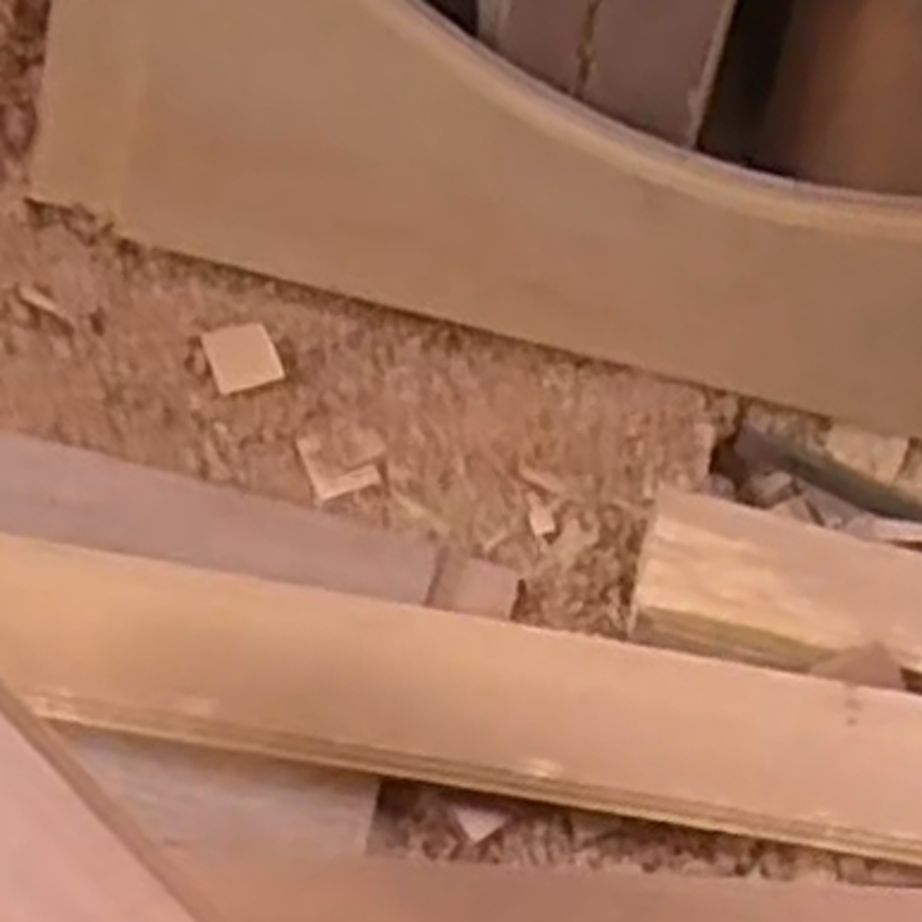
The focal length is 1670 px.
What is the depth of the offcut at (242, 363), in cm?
93.7
